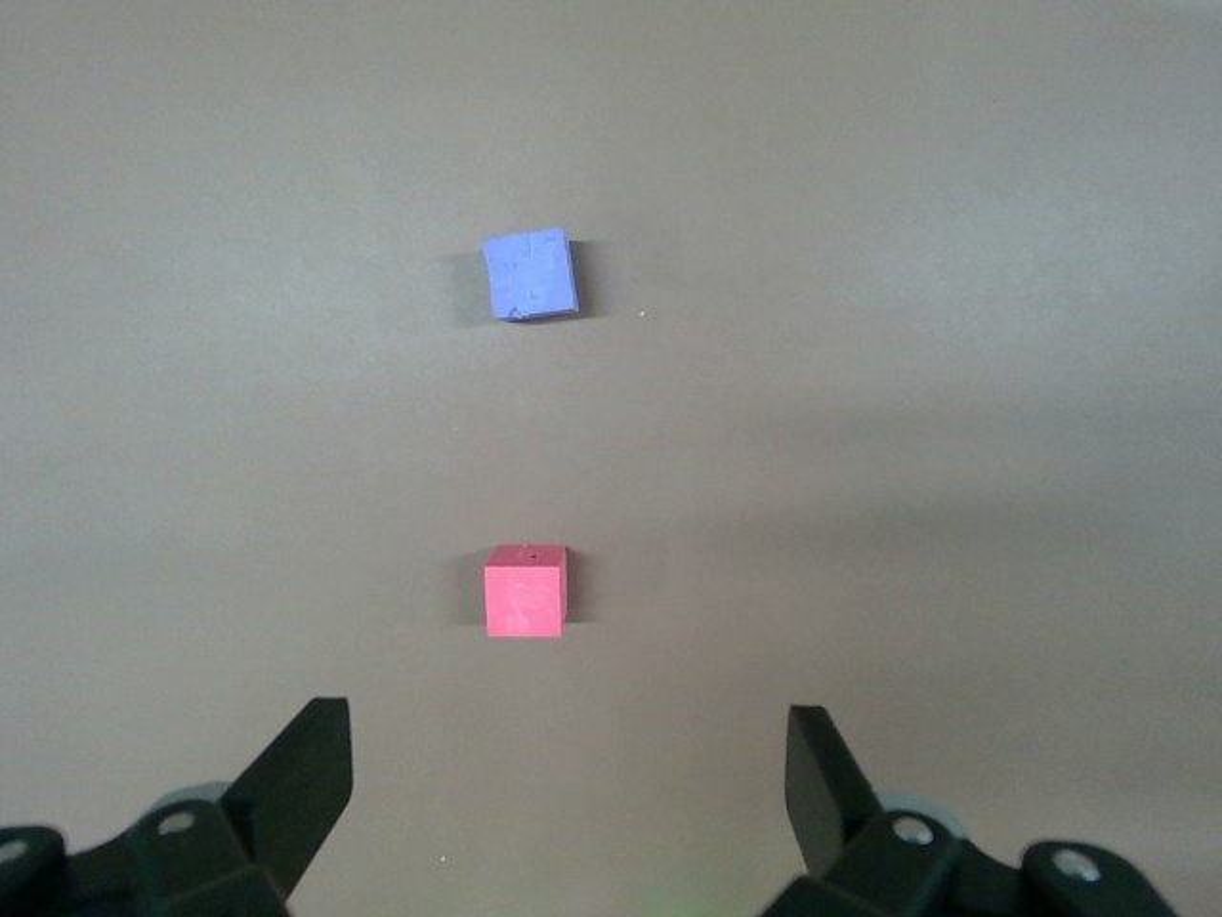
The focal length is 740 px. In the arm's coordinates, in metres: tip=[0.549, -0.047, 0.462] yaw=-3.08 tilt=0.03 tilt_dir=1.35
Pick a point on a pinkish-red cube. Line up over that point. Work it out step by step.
Pinkish-red cube: pixel (524, 574)
Where the gripper would land: (610, 473)
Gap right in the picture ≈ -0.071 m
Gap up in the picture ≈ -0.074 m
Picture right, in the arm's axes = (cos(yaw), sin(yaw)) = (cos(-3.08), sin(-3.08)) = (-0.998, -0.062)
Picture up, in the arm's axes = (-sin(yaw), cos(yaw)) = (0.062, -0.998)
Move = gap right × picture right + gap up × picture up = -0.071 × (-0.998, -0.062) + (-0.074) × (0.062, -0.998) = (0.066, 0.078) m
Goal = tip + move = (0.549, -0.047) + (0.066, 0.078) = (0.615, 0.031) m
Distance to move = √(0.066² + 0.078²) = 0.102 m
Lined up to begin with (within 0.02 m)? 0.102 ≥ 0.02, so no
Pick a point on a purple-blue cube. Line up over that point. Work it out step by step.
Purple-blue cube: pixel (531, 281)
Where the gripper would land: (610, 473)
Gap right in the picture ≈ -0.054 m
Gap up in the picture ≈ 0.152 m
Picture right, in the arm's axes = (cos(yaw), sin(yaw)) = (cos(-3.08), sin(-3.08)) = (-0.998, -0.062)
Picture up, in the arm's axes = (-sin(yaw), cos(yaw)) = (0.062, -0.998)
Move = gap right × picture right + gap up × picture up = -0.054 × (-0.998, -0.062) + 0.152 × (0.062, -0.998) = (0.063, -0.148) m
Goal = tip + move = (0.549, -0.047) + (0.063, -0.148) = (0.612, -0.195) m
Distance to move = √(0.063² + (-0.148)²) = 0.161 m
Lined up to begin with (within 0.02 m)? 0.161 ≥ 0.02, so no
